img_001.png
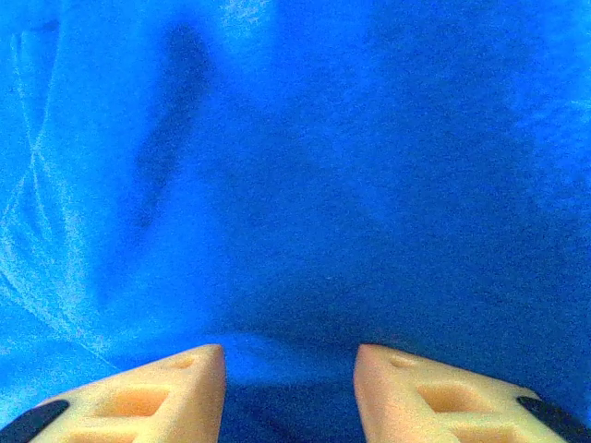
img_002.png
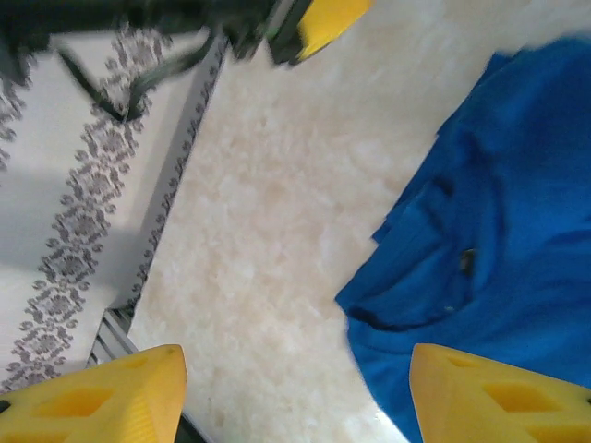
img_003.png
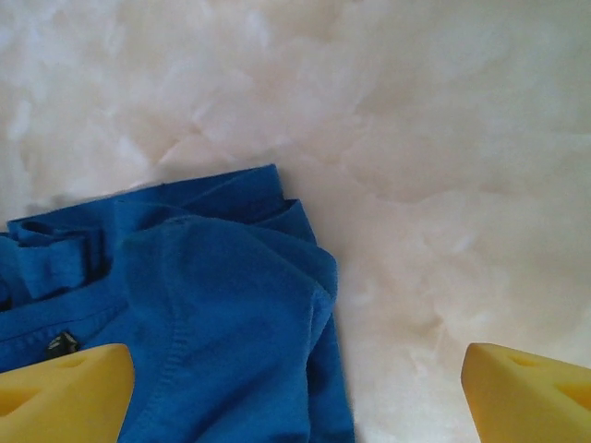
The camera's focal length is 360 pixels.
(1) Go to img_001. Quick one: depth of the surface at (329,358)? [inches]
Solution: 3.5 inches
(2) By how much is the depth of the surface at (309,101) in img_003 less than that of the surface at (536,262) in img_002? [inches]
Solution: 2.9 inches
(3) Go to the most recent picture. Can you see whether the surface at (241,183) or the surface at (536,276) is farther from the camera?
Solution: the surface at (241,183)
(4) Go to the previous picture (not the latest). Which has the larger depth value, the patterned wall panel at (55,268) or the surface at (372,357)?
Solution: the patterned wall panel at (55,268)
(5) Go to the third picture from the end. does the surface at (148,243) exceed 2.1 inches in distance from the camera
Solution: yes
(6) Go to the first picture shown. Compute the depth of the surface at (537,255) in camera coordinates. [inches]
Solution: 2.6 inches
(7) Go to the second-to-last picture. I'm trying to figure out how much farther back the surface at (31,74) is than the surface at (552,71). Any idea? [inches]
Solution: 6.8 inches
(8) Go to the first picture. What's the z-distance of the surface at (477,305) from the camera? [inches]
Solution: 2.9 inches
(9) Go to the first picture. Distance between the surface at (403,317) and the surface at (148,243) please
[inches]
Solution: 2.8 inches
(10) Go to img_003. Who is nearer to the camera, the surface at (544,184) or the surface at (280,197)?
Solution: the surface at (544,184)
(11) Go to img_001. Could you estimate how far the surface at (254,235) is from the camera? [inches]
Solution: 3.6 inches
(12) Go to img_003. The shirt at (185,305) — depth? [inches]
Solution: 4.8 inches
